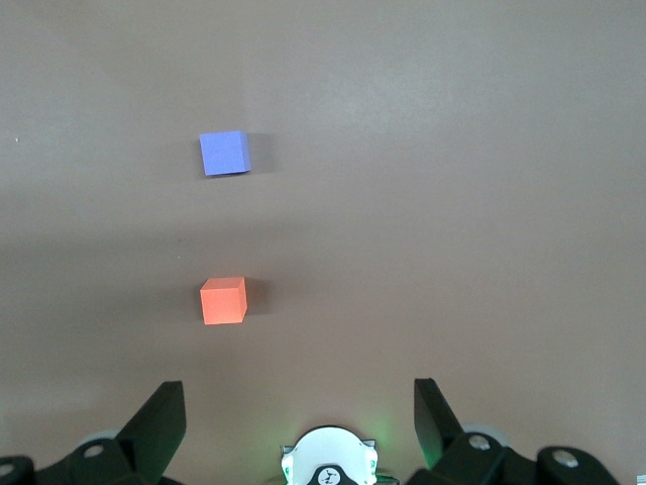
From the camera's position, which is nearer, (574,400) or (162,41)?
(162,41)

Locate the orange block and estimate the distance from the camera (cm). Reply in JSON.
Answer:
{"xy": [223, 300], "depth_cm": 62.9}

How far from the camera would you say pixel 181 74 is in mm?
600

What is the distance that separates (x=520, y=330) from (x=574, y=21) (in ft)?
1.688

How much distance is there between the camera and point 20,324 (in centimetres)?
69.4

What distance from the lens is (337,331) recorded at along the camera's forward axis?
2.324 ft

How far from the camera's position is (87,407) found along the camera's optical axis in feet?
2.418

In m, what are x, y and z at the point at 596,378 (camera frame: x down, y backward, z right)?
(0.257, -0.740, 0.518)

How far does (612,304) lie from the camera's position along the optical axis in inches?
27.73

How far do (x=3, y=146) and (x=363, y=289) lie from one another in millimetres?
634

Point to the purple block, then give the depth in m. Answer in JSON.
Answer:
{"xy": [224, 154], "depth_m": 0.572}

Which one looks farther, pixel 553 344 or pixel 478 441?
pixel 553 344

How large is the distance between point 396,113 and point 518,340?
46.6 centimetres

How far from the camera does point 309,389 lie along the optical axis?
2.413ft

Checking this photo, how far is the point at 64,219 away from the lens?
2.137ft

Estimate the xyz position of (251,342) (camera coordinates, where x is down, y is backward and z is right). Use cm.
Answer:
(17.8, -71.0, -13.4)

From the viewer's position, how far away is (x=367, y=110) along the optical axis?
618 mm

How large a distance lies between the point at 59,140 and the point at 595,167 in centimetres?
87.8

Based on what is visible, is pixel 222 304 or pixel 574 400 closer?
pixel 222 304
